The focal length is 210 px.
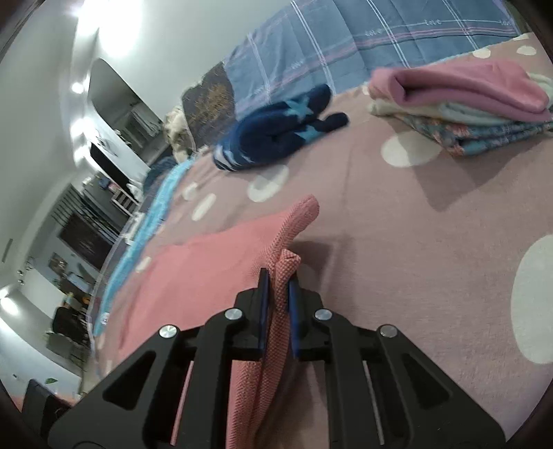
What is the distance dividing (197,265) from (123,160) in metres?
3.424

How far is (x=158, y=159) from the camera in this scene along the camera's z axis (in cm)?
288.1

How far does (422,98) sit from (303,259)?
160 millimetres

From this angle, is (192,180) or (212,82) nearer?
(192,180)

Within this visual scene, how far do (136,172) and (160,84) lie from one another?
1.946m

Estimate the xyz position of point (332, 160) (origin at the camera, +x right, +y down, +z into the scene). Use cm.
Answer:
(6.7, -7.3, 24.7)

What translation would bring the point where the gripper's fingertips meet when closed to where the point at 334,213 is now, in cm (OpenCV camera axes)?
(5.1, -4.3, 6.1)

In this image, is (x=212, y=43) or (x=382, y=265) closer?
(x=382, y=265)

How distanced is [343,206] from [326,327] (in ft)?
0.428

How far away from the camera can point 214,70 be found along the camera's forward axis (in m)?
1.003

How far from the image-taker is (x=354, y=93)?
525 mm

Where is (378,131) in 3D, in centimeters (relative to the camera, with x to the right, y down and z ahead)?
(12.6, -11.1, 22.7)

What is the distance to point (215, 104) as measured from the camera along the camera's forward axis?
42.82 inches

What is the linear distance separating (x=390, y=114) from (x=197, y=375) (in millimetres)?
340

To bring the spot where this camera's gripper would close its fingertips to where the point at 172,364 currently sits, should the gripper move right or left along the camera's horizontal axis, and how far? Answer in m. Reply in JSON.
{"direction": "left", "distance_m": 0.039}

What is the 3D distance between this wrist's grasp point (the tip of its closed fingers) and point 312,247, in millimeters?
61

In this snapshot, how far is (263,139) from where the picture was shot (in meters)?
0.310

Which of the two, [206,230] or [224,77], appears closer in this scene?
[206,230]

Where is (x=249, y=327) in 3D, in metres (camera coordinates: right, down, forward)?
(-0.012, 0.046, 0.083)

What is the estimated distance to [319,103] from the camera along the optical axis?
33.0 cm

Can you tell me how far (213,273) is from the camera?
24.6 centimetres

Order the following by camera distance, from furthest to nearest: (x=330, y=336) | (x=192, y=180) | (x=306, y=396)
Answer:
(x=192, y=180)
(x=306, y=396)
(x=330, y=336)

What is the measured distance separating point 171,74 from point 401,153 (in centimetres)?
173.6

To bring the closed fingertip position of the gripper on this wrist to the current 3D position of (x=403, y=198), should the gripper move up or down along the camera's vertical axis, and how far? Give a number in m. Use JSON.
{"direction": "up", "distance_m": 0.054}

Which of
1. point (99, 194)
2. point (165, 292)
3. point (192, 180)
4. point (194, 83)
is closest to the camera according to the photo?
point (165, 292)

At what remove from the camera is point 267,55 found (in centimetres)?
78.8

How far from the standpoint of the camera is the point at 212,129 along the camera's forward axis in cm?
116.8
